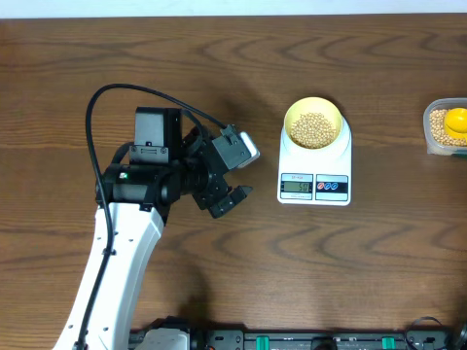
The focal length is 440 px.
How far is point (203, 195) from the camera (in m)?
0.680
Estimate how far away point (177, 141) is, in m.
0.591
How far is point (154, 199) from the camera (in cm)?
49.5
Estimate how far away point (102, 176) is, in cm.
52.8
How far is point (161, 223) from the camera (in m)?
0.525
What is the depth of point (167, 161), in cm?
56.1
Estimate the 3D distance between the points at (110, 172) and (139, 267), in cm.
11.8
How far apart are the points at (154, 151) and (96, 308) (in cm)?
20.8
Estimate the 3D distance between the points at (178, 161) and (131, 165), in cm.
9.6
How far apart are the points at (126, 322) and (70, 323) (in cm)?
5.4
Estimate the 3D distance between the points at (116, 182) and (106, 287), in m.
0.124
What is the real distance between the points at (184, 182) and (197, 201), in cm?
8.1
